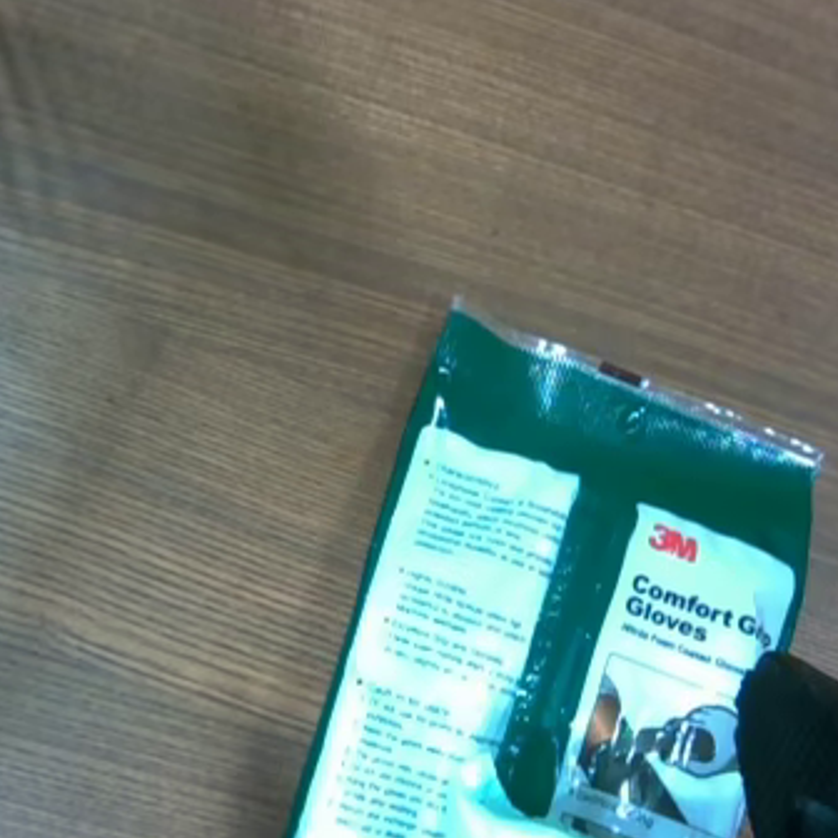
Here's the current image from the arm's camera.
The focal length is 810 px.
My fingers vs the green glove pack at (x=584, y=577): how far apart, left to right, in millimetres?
That's 79 mm to the right.
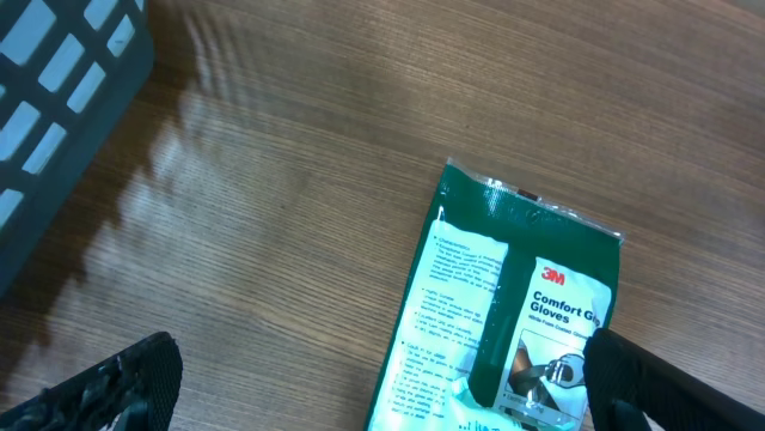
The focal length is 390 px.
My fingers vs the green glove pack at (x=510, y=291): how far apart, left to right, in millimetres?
That's 79 mm to the right.
